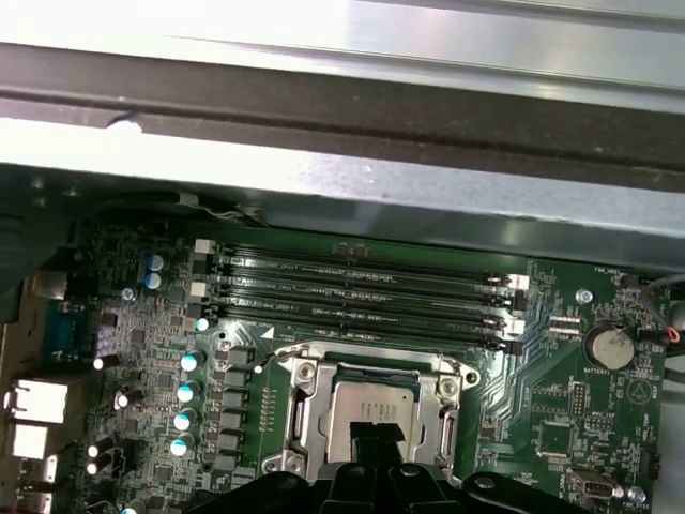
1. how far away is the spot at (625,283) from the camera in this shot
21.0 centimeters
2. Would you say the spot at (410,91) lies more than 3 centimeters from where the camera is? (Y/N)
Y
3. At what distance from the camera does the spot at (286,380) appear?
21.2 centimeters
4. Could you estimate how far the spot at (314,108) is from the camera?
6.4 centimeters
